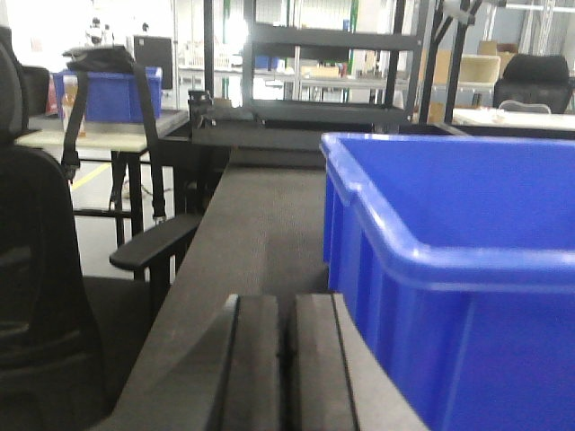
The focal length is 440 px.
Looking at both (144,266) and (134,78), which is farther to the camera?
(134,78)

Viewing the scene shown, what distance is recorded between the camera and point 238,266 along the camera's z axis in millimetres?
589

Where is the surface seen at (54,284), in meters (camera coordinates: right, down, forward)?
(-0.363, 0.144, 0.733)

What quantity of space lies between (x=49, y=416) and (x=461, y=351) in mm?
783

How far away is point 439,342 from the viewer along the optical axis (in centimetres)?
23.9

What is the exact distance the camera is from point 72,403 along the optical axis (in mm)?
786

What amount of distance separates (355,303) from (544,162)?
32.0 centimetres

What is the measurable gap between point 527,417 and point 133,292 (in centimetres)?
103.4

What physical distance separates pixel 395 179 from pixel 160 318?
313 millimetres

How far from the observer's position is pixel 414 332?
240mm

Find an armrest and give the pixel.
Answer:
(148, 247)

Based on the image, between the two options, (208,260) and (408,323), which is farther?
(208,260)

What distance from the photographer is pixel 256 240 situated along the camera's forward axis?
26.56 inches

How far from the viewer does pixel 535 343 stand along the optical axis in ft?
0.782

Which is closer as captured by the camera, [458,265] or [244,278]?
[458,265]

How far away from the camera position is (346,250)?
16.39 inches

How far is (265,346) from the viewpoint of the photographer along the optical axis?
8.7 centimetres

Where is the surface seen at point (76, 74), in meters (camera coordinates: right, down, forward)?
(-0.622, -0.381, 1.394)
